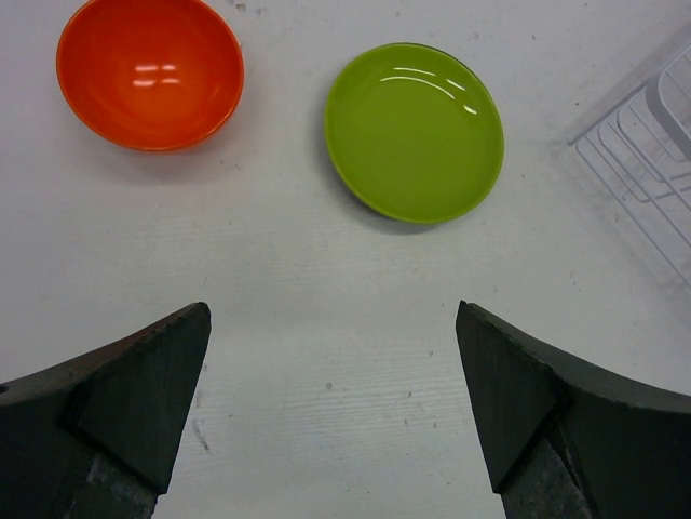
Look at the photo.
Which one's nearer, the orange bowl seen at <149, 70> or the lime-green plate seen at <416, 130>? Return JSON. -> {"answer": "orange bowl"}
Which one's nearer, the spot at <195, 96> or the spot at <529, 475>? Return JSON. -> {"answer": "spot at <529, 475>"}
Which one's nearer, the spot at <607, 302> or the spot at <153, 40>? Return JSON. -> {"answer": "spot at <153, 40>"}
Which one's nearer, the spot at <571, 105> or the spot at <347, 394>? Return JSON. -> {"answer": "spot at <347, 394>"}
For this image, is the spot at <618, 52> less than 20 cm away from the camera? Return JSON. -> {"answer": false}
